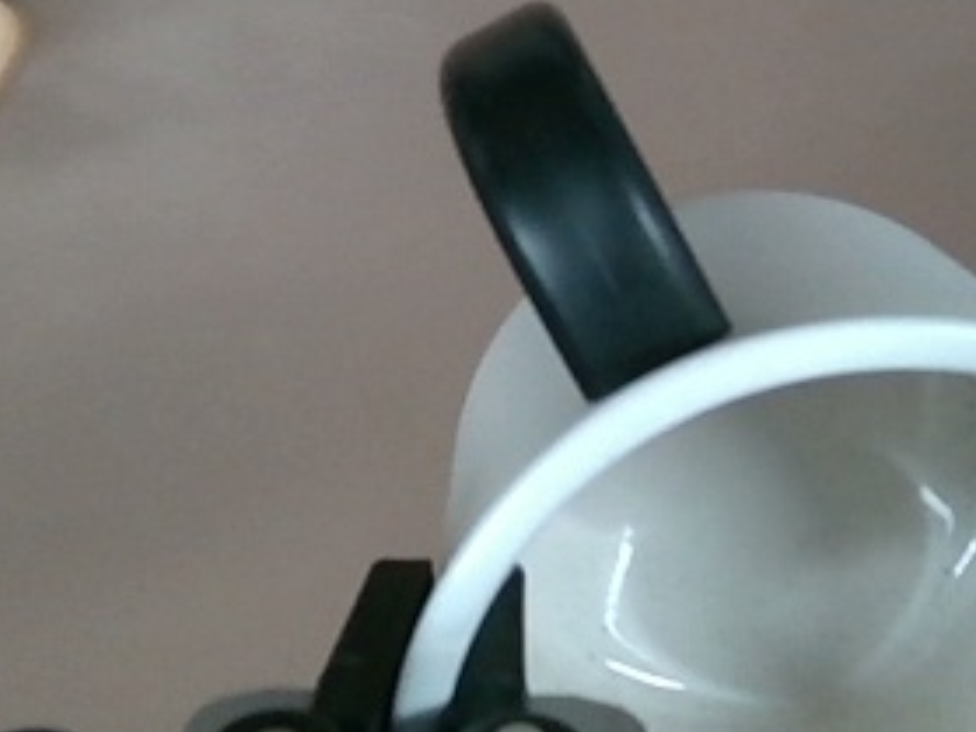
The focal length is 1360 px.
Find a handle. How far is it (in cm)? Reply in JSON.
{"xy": [564, 194], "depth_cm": 12.4}
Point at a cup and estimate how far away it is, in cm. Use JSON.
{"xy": [932, 618], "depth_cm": 20.2}
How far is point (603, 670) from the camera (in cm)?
20.6
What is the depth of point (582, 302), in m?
0.125
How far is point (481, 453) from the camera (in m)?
0.157
